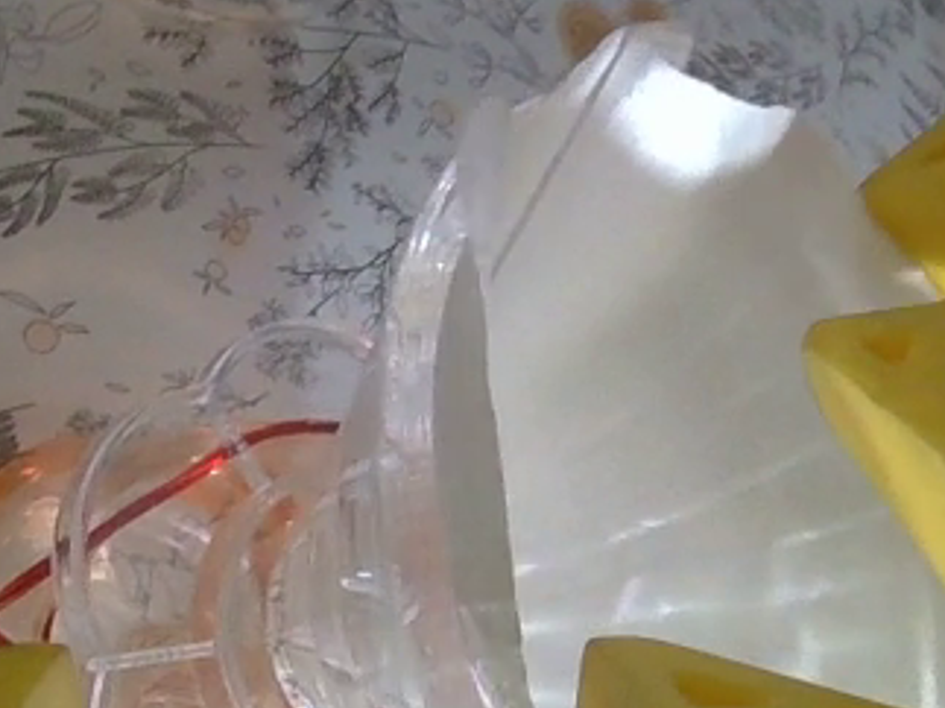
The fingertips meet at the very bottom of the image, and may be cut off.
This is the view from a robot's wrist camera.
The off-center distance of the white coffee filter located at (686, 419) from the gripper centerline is 4.8 cm right.
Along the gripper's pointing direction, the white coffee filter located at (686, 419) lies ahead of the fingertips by 6.0 cm.
